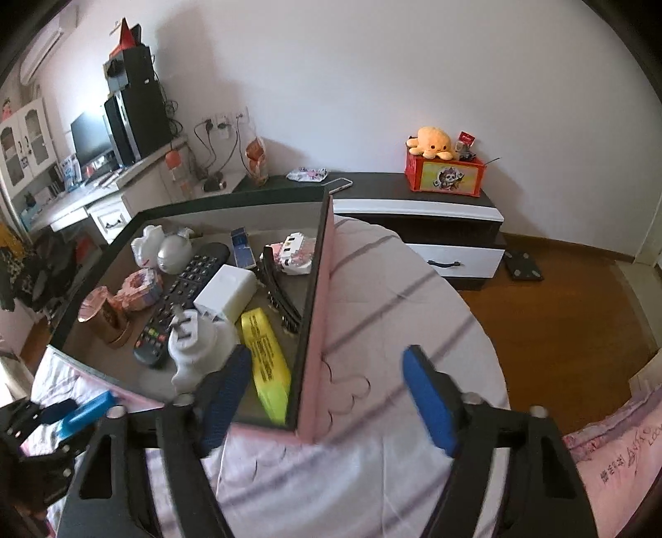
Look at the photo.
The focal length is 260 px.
farther object (point column 476, row 125 | point column 540, row 270) - point column 540, row 270
closer to viewer point column 521, row 289 vs point column 167, row 139 - point column 167, row 139
real distance point column 156, row 222 to point column 443, row 122 - 116.3 cm
camera distance difference point column 443, row 122 vs point column 156, row 222 - 59.7 cm
